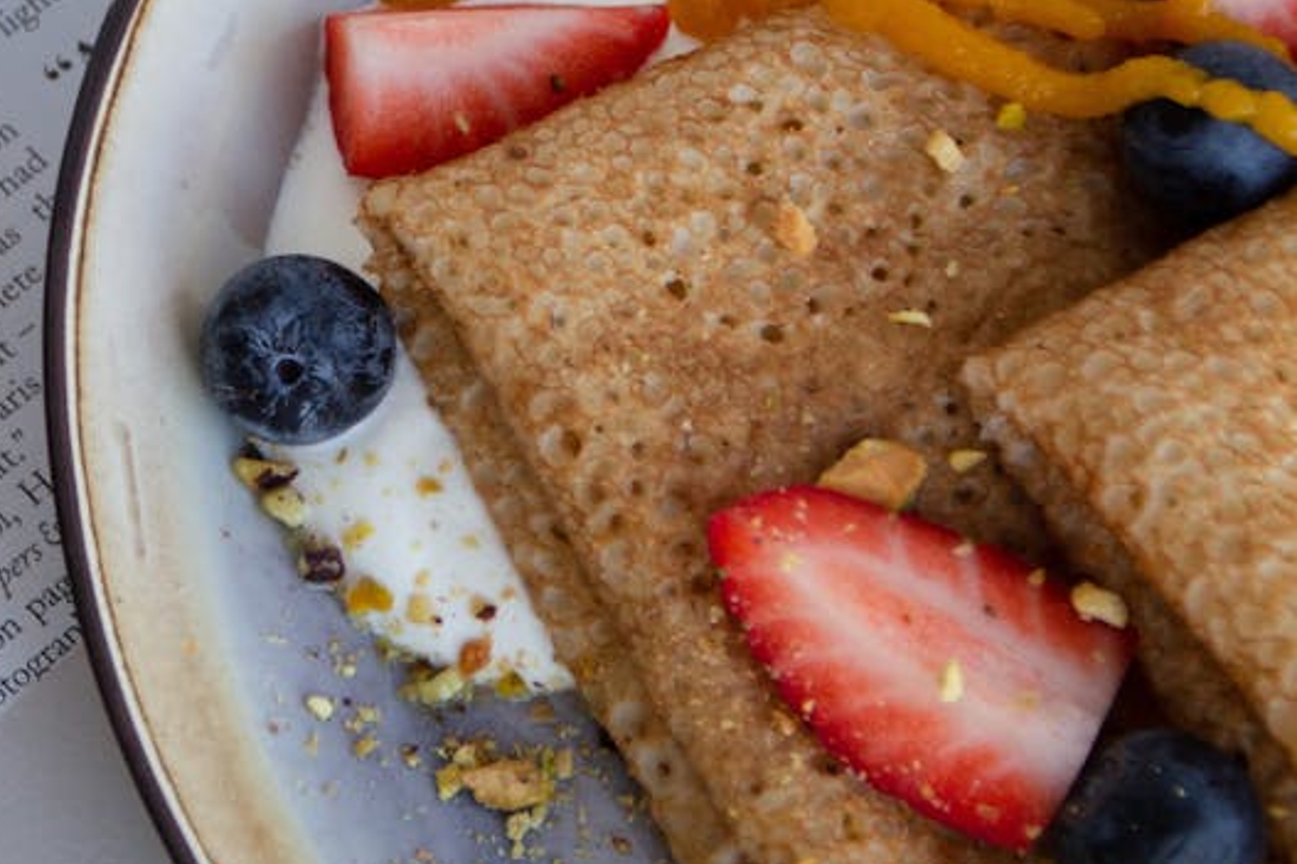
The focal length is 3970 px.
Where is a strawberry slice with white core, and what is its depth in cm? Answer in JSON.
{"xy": [919, 653], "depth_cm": 29.7}
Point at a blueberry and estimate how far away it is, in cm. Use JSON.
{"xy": [1160, 833], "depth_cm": 28.7}
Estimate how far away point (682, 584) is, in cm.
30.3
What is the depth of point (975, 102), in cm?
31.7
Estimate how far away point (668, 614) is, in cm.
30.2
